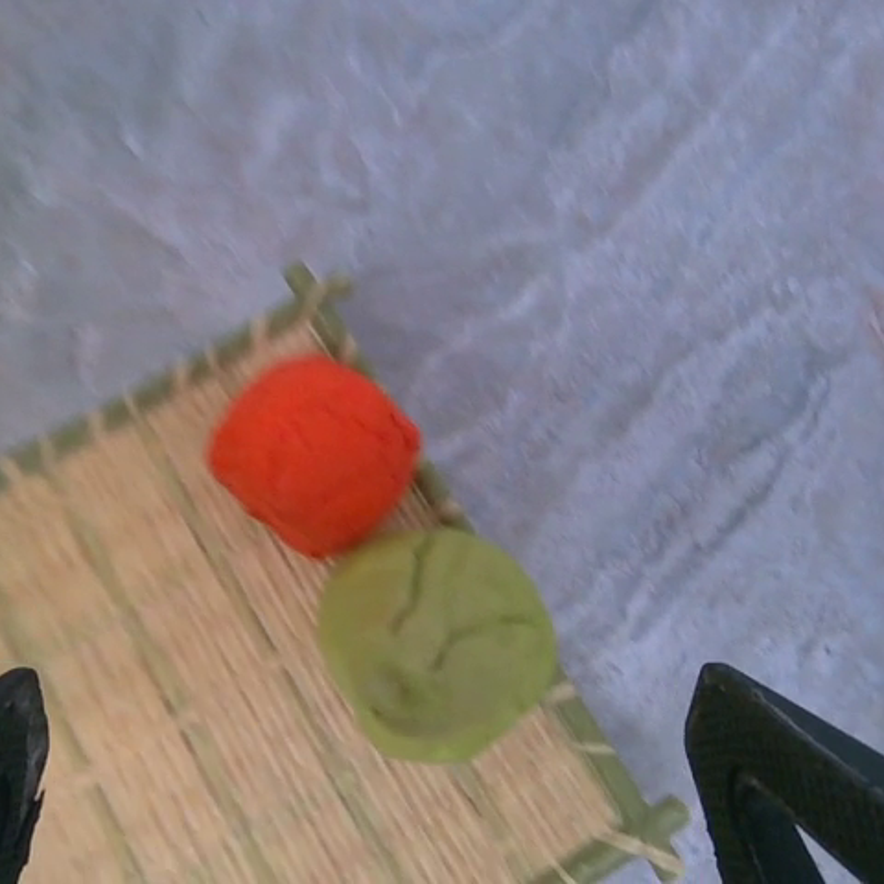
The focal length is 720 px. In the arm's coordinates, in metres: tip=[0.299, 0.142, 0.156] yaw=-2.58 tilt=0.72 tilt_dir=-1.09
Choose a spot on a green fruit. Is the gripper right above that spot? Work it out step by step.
Green fruit: pixel (437, 641)
Spot straight below the gripper: (342, 673)
Offset right in the image ≈ 0.024 m
Offset up in the image ≈ 0.008 m
Image right, in the arm's axes = (cos(yaw), sin(yaw)) = (cos(-2.58), sin(-2.58)) = (-0.846, -0.533)
Image up, in the arm's axes = (-sin(yaw), cos(yaw)) = (0.533, -0.846)
Move = offset right × image right + offset up × image up = 0.024 × (-0.846, -0.533) + 0.008 × (0.533, -0.846) = (-0.016, -0.020) m
Goal = tip + move = (0.299, 0.142) + (-0.016, -0.020) = (0.283, 0.122) m
Length of the move = √((-0.016)² + (-0.020)²) = 0.026 m
Lined up (within 0.02 m)? 0.026 ≥ 0.02, so no
